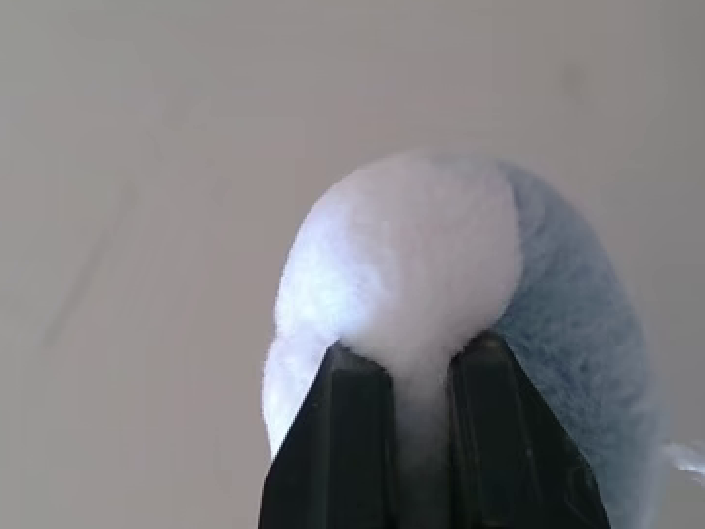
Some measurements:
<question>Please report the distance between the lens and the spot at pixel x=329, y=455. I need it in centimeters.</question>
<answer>9.2</answer>
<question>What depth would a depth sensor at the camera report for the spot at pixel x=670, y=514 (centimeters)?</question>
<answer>18.6</answer>
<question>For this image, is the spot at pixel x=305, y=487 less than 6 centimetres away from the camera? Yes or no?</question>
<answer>No</answer>
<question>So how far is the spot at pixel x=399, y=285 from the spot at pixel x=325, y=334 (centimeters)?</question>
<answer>1.5</answer>
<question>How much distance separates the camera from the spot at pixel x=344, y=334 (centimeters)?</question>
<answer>12.5</answer>
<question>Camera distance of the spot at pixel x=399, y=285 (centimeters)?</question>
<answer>12.5</answer>
